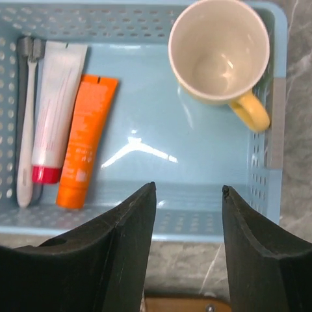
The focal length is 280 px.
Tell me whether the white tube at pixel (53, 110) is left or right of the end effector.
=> left
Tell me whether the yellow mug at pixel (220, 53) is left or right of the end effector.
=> right
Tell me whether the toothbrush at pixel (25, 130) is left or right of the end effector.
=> left
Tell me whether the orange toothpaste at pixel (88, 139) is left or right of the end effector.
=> left
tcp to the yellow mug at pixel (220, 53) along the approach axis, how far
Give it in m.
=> 0.203
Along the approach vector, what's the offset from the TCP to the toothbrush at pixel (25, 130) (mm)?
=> 139
